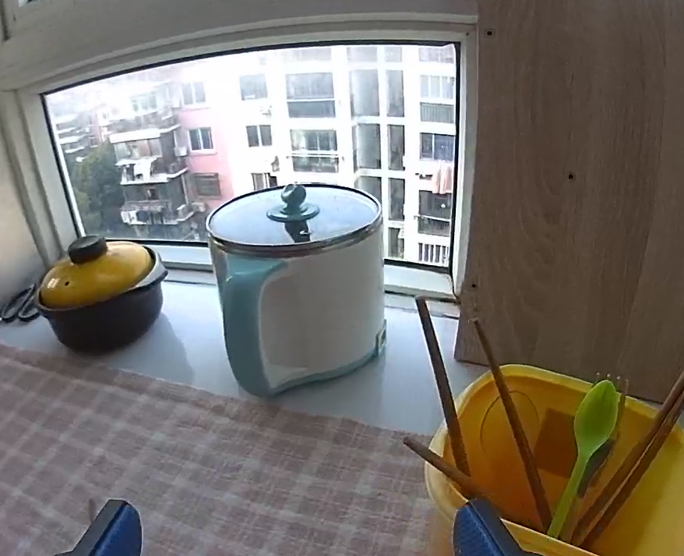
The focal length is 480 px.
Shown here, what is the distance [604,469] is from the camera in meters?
0.247

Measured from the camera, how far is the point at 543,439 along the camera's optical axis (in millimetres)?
269

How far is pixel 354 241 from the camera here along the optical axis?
410 mm

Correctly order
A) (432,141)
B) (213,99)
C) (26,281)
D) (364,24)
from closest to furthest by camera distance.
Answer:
(364,24), (432,141), (213,99), (26,281)

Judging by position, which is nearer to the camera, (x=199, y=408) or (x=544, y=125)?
(x=544, y=125)

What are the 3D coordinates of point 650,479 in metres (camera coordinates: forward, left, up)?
(0.224, -0.188, -0.107)

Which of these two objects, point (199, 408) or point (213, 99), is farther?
point (213, 99)

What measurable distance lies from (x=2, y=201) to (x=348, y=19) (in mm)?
588

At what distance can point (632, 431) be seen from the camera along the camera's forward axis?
232mm

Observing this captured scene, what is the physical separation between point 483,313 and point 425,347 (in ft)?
0.261

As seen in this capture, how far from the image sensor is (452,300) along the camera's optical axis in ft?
1.912

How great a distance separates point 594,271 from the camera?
0.413 meters

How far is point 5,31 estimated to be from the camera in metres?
0.532

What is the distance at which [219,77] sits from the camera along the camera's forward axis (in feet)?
1.894

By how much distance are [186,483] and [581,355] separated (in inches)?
15.56

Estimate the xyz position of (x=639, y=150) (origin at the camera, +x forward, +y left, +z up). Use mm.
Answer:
(363, -265, 128)

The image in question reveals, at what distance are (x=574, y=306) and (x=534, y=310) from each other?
41 millimetres
